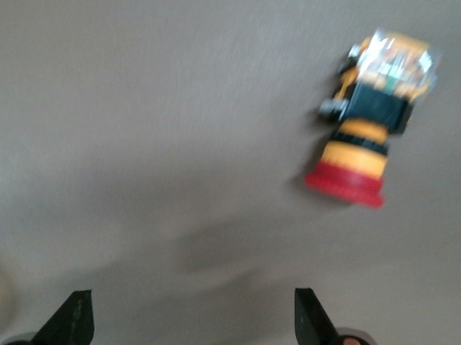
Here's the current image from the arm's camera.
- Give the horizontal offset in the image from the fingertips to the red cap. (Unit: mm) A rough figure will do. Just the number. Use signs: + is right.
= 70
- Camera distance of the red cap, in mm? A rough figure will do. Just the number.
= 154
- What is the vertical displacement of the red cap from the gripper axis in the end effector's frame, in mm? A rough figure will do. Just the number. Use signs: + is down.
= -54
